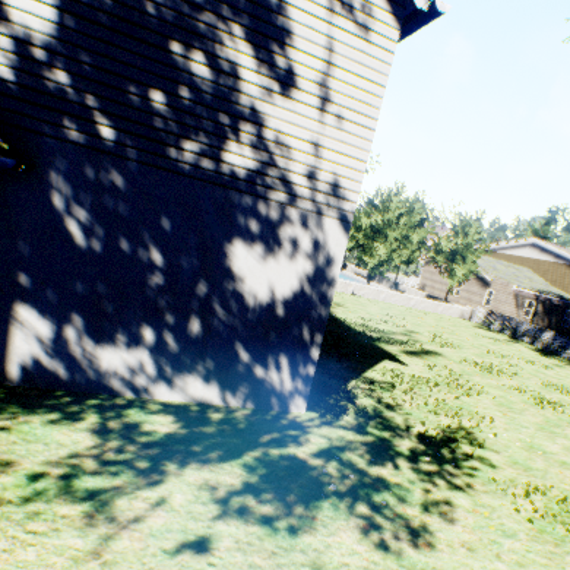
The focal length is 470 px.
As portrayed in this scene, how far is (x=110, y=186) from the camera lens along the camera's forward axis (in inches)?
283

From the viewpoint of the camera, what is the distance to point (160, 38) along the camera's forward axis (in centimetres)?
706

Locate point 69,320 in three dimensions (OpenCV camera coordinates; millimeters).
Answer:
(-3098, 587, 7341)

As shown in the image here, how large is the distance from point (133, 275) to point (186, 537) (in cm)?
409

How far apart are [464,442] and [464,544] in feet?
12.2

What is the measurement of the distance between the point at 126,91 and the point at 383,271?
60160 millimetres

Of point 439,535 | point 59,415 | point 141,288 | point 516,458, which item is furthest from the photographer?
point 516,458

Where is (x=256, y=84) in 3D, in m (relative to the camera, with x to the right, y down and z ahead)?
(-0.35, -2.87, 7.42)

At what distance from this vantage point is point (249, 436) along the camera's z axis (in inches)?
279

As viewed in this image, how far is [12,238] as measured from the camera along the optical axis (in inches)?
277

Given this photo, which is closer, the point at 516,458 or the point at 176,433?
the point at 176,433

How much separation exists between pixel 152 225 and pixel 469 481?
6332 millimetres

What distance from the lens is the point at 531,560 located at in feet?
16.6

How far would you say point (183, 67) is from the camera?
7.18 metres

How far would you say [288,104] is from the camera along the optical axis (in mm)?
7562

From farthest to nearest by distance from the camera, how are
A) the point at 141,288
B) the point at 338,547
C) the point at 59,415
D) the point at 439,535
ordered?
the point at 141,288, the point at 59,415, the point at 439,535, the point at 338,547

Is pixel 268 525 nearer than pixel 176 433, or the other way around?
pixel 268 525

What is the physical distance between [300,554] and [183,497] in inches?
59.0

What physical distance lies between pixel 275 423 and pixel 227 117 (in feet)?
15.7

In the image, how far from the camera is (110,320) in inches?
294

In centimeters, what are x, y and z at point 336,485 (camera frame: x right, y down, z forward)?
(71, 275, 605)

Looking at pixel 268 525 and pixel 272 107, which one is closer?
pixel 268 525

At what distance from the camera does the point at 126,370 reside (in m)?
7.63
